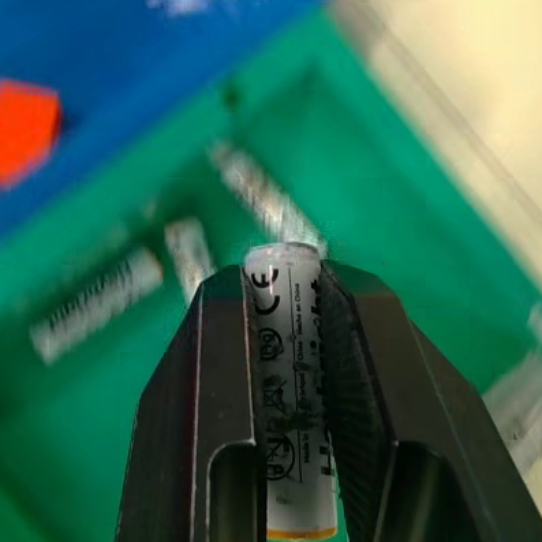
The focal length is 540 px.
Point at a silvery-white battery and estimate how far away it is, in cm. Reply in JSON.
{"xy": [281, 271], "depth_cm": 9.3}
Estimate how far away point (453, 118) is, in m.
0.217
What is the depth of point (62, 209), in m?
0.114
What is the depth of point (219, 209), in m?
0.182
